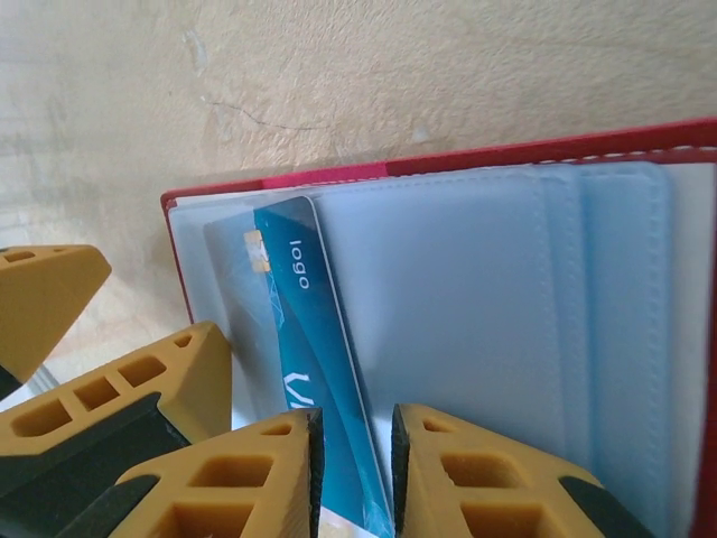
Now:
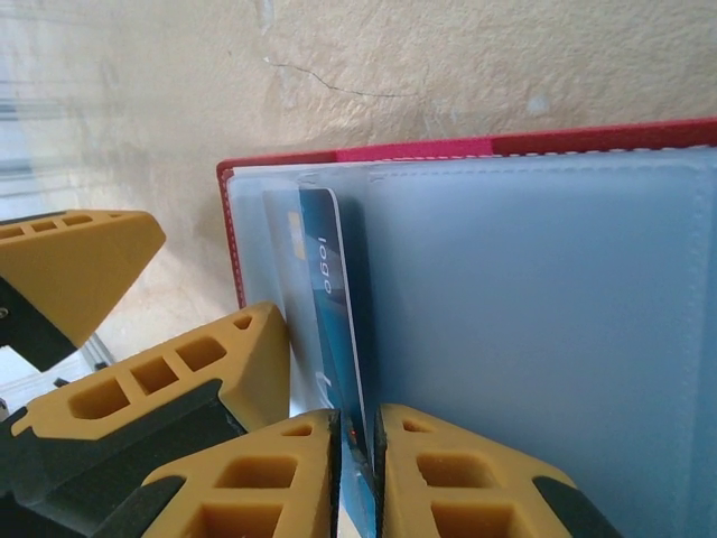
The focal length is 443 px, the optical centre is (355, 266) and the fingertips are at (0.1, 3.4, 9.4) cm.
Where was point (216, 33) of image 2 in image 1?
[157, 75]
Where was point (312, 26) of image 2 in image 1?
[239, 70]
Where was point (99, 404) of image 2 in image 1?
[41, 422]
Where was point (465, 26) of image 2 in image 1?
[360, 71]
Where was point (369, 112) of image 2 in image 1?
[292, 143]
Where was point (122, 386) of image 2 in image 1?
[65, 405]
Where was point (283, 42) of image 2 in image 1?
[217, 83]
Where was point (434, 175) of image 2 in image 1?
[357, 192]
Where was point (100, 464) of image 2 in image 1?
[42, 475]
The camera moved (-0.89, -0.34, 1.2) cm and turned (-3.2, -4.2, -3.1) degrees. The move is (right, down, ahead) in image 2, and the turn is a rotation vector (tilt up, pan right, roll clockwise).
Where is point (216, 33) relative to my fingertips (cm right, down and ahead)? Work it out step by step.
In image 1: (157, 75)
Lens distortion: small
With the camera's turn undone = (157, 75) rotated by (3.2, 4.2, 3.1) degrees = (201, 41)
Disparity in x = 201 - 216 = -15 px
Pixels from centre = 201 - 355 = -154 px
Depth = (focal length × move right - pixels from centre × move ahead) / disparity = (443 × (-0.89) - (-154) × 1.2) / (-15) = (-394.27 - (-184.8)) / (-15) = -209.47 / (-15) = 14.0 cm
Right of the camera = (x - centre x) × depth / focal length = (216 - 355) × 14.0 / 443 = -4.4 cm
Down from the camera = (y - centre y) × depth / focal length = (33 - 266) × 14.0 / 443 = -7.4 cm
From the fingertips = (right, down, depth) - fingertips = (-4.4, -7.4, 14.0) - (0.1, 3.4, 9.4) = (-4.5, -10.8, 4.6) cm
If I closed now, would that point be between the fingertips? no
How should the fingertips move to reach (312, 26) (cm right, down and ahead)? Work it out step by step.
In image 1: (239, 70)
Lens distortion: small
With the camera's turn undone = (239, 70) rotated by (3.2, 4.2, 3.1) degrees = (282, 38)
Disparity in x = 282 - 312 = -30 px
Pixels from centre = 282 - 355 = -73 px
Depth = (focal length × move right - pixels from centre × move ahead) / disparity = (443 × (-0.89) - (-73) × 1.2) / (-30) = (-394.27 - (-87.6)) / (-30) = -306.67 / (-30) = 10.2 cm
Right of the camera = (x - centre x) × depth / focal length = (312 - 355) × 10.2 / 443 = -1.0 cm
Down from the camera = (y - centre y) × depth / focal length = (26 - 266) × 10.2 / 443 = -5.5 cm
From the fingertips = (right, down, depth) - fingertips = (-1.0, -5.5, 10.2) - (0.1, 3.4, 9.4) = (-1.1, -8.9, 0.8) cm
If I closed now, would that point be between the fingertips? no
